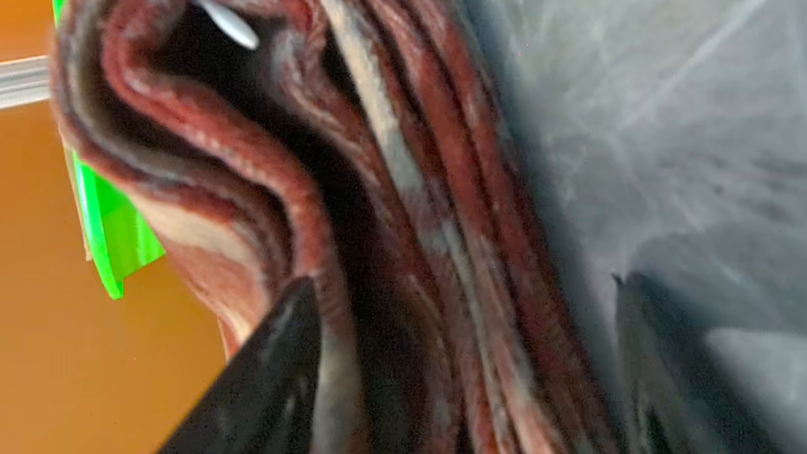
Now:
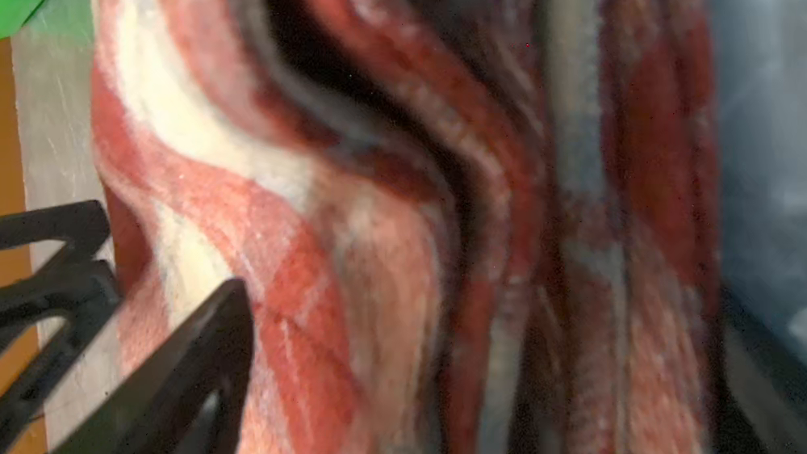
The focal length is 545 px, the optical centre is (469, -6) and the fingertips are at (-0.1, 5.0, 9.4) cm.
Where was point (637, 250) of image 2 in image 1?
[461, 221]
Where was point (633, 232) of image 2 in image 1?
[456, 207]
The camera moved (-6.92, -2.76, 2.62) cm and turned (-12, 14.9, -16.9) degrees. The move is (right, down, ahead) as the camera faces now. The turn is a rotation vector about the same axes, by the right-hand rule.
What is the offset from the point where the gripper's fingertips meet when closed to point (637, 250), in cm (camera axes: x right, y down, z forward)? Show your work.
Same point in image 1: (461, 221)
Lens distortion: small
With the camera's turn undone = (461, 221) rotated by (12, -14.9, 16.9) degrees = (272, 73)
Disparity in x = 272 - 637 = -365 px
Pixels from centre = 272 - 469 = -197 px
Depth = (focal length * move right - pixels from centre * move ahead) / disparity = (545 * (-6.92) - (-197) * 2.62) / (-365) = (-3771.4 - (-516.14)) / (-365) = -3255.26 / (-365) = 8.9 cm
Right of the camera ~ 2.8 cm
Down from the camera ~ 3.9 cm
From the fingertips = (right, down, depth) - fingertips = (2.8, 3.9, 8.9) - (-0.1, 5.0, 9.4) = (2.9, -1.1, -0.5) cm
Between the fingers? maybe
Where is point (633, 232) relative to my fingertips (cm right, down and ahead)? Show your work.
Same point in image 1: (456, 207)
Lens distortion: small
With the camera's turn undone = (456, 207) rotated by (12, -14.9, 16.9) degrees = (271, 59)
Disparity in x = 271 - 633 = -362 px
Pixels from centre = 271 - 469 = -198 px
Depth = (focal length * move right - pixels from centre * move ahead) / disparity = (545 * (-6.92) - (-198) * 2.62) / (-362) = (-3771.4 - (-518.76)) / (-362) = -3252.64 / (-362) = 9.0 cm
Right of the camera ~ 2.7 cm
Down from the camera ~ 3.7 cm
From the fingertips = (right, down, depth) - fingertips = (2.7, 3.7, 9.0) - (-0.1, 5.0, 9.4) = (2.8, -1.3, -0.4) cm
Between the fingers? maybe
